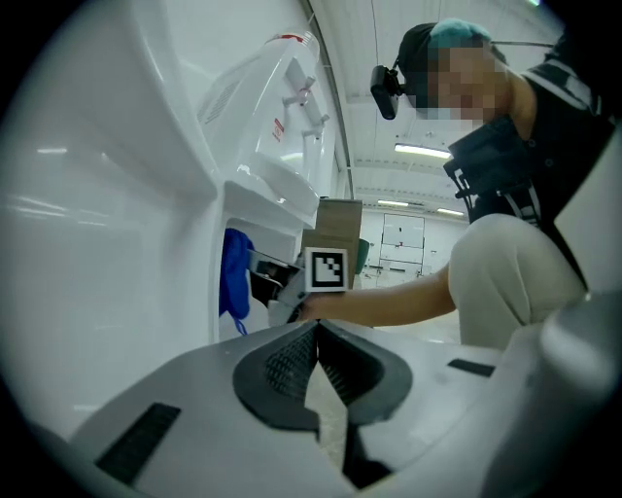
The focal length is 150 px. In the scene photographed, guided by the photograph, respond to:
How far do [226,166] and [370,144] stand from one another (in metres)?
3.119

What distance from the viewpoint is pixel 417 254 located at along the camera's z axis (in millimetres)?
3029

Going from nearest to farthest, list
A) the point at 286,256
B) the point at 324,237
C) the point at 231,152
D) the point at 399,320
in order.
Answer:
the point at 231,152 → the point at 399,320 → the point at 286,256 → the point at 324,237

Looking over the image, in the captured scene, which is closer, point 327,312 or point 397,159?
point 327,312

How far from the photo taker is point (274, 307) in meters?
0.220

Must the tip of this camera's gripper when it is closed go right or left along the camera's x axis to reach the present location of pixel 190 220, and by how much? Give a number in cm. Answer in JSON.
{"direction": "left", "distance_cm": 12.0}

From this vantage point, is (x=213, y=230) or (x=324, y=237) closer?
(x=213, y=230)

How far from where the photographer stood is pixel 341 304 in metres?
0.215

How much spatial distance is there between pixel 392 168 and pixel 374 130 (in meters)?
0.984

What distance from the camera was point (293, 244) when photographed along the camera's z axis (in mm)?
399

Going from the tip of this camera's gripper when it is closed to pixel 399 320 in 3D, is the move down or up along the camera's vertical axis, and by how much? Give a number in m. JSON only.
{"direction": "down", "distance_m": 0.064}

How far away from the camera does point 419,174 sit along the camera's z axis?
2552mm

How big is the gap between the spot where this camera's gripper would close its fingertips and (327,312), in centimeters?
11.7

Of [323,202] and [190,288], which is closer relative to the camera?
[190,288]

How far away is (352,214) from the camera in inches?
39.76

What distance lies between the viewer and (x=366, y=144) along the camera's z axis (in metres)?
2.346

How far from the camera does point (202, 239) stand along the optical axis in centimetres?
12.4

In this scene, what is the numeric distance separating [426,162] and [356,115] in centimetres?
171.9

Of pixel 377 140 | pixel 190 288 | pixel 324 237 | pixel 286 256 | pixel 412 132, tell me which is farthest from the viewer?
pixel 377 140

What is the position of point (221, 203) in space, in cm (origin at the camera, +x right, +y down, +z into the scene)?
(-10.2, -5.0, 14.6)

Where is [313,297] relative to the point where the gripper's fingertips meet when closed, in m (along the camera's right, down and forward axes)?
(-0.005, 0.021, 0.105)

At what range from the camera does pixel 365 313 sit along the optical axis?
0.209 metres

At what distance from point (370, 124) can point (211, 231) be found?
113.41 inches

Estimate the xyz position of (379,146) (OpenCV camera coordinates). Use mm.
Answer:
(1282, -1933, 2306)

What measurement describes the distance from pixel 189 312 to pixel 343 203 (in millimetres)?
1071

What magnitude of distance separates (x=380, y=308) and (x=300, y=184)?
241 mm

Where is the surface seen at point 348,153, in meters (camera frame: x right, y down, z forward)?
(0.742, -1.932, 2.627)
